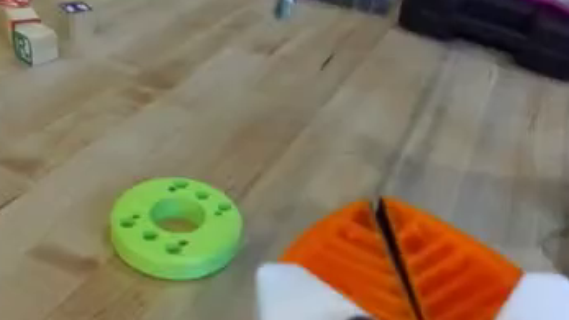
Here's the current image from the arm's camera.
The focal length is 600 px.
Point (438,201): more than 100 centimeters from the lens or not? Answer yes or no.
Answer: no
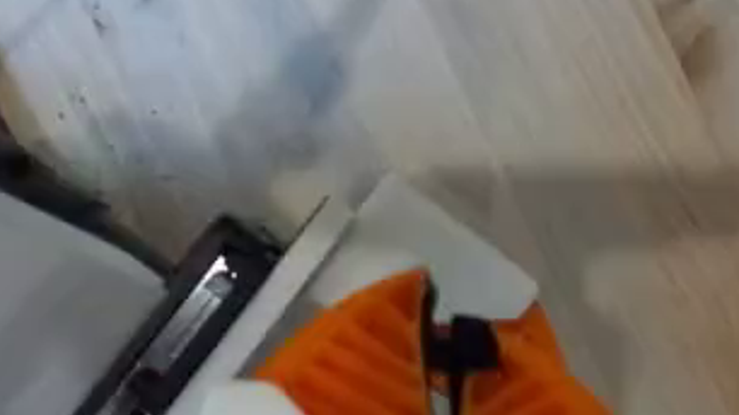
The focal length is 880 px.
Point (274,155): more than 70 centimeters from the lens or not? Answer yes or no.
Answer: no
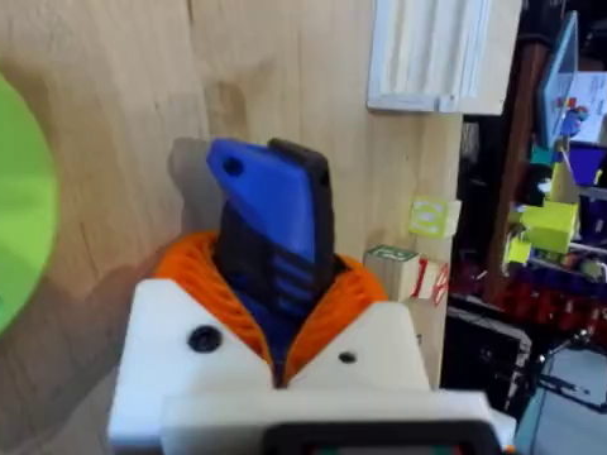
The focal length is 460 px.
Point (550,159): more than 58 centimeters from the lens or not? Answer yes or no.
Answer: yes
